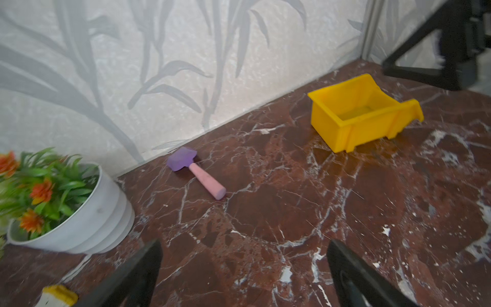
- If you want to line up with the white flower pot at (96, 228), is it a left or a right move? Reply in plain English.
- Relative to my fingers, the white flower pot at (96, 228) is on my left.
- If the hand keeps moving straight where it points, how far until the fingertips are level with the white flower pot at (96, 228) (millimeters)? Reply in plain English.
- Depth-wise, along the approach, the white flower pot at (96, 228) lies in front of the fingers by 127 mm.
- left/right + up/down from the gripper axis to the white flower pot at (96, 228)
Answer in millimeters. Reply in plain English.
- The in-plane displacement from the gripper axis to the white flower pot at (96, 228) amounts to 232 mm left and 132 mm down.
